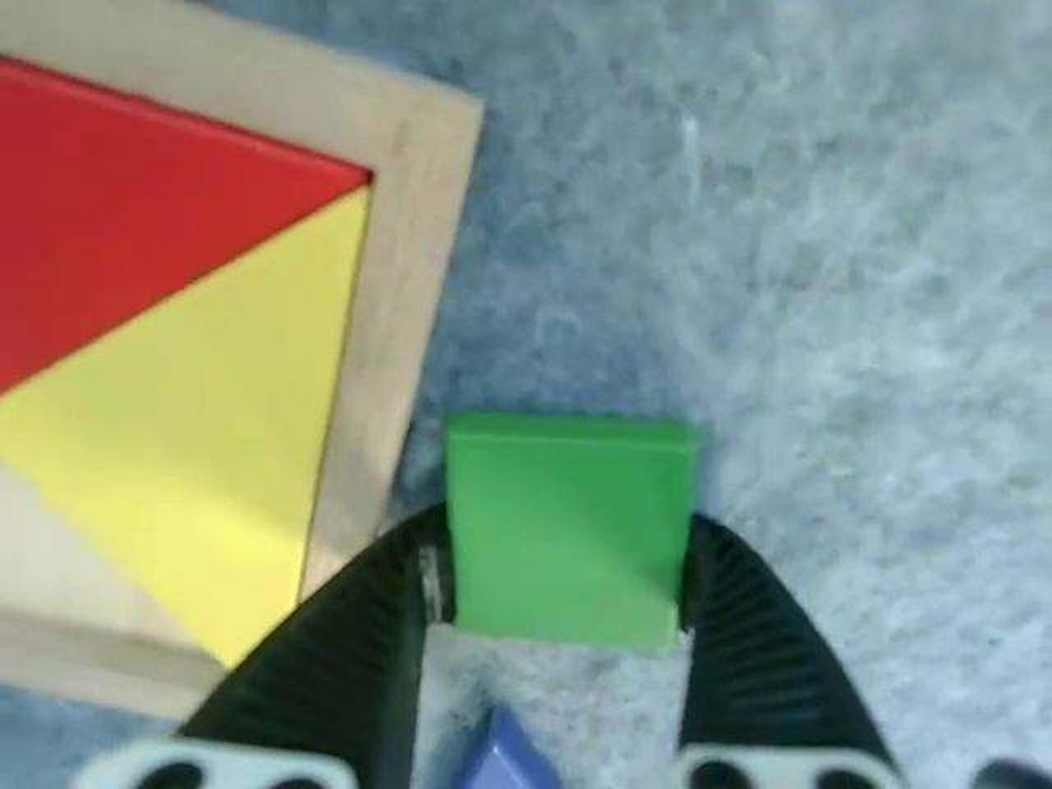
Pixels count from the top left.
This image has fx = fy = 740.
If this photo were flipped upside down, would the red triangle appear below the green square? -> yes
Slicing the image top to bottom at a point between the green square and the red triangle, would the red triangle be in the right or left half? -> left
If I crop a thin strip at a time from the left side, which of the green square or the red triangle stays in the picture longer? -> the green square
